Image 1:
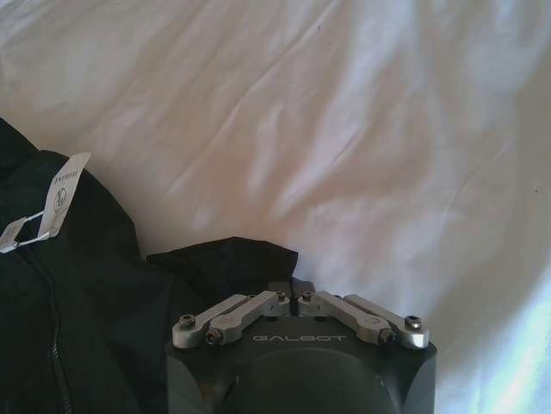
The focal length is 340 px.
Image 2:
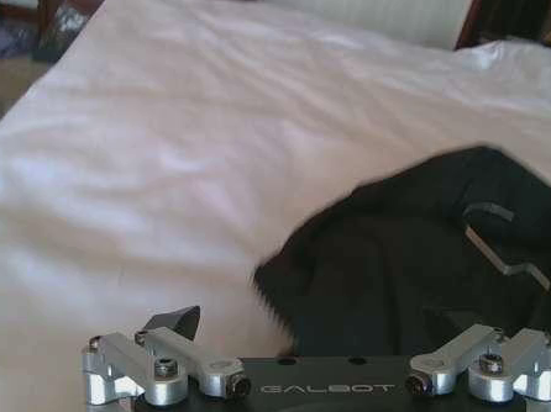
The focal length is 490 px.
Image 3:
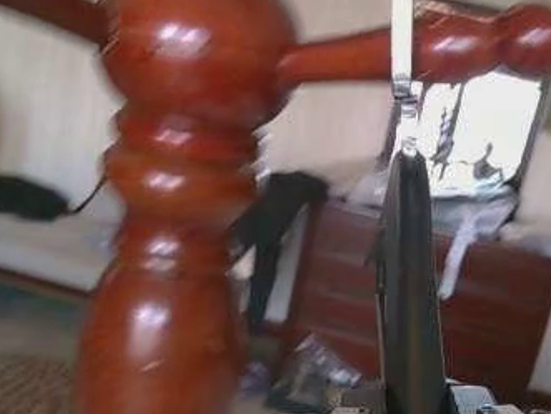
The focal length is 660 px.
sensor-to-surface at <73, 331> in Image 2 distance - 0.272 meters.
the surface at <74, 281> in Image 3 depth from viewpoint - 3.019 meters.
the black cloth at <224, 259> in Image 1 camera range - 0.250 meters.
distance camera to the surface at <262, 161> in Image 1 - 0.291 meters.
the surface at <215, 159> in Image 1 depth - 0.315 meters.
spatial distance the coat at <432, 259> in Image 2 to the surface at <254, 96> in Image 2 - 0.413 meters.
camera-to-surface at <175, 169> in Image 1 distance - 0.334 meters.
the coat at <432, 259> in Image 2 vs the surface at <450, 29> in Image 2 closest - The coat at <432, 259> in Image 2.
